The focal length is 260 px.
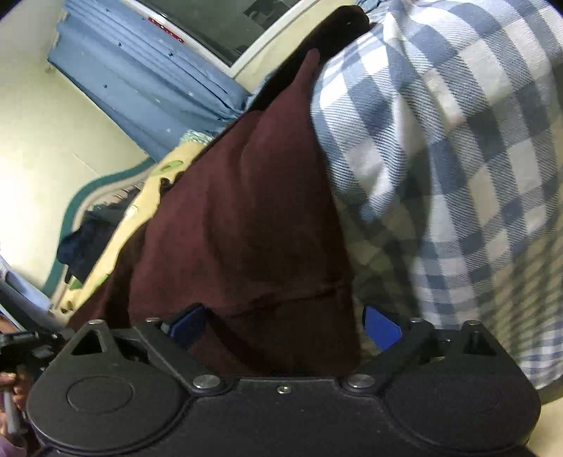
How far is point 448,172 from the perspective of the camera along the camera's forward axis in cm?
10.6

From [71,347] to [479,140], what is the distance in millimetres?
185

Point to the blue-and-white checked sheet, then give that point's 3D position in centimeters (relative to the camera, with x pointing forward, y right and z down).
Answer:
[457, 158], at (10.1, 8.1, -4.0)

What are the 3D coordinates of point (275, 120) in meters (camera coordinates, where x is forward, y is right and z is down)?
(0.144, -0.006, -0.073)

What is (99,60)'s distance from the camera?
4.048 feet

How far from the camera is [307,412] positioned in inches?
1.80

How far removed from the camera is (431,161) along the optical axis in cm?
10.8

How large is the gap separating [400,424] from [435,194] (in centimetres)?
11.1

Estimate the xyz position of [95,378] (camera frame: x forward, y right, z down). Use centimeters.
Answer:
(4.7, -4.8, 3.4)

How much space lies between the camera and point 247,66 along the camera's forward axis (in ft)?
4.510

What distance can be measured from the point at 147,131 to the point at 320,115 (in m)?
2.099

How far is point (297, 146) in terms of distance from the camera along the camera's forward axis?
133 millimetres

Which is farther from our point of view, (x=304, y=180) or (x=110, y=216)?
(x=110, y=216)

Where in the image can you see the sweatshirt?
(246,210)

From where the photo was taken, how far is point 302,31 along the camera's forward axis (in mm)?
1167

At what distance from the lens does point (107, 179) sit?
153.3 centimetres

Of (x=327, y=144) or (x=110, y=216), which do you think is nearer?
(x=327, y=144)

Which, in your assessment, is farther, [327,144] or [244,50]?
[244,50]

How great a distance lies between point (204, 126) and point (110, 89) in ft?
2.938
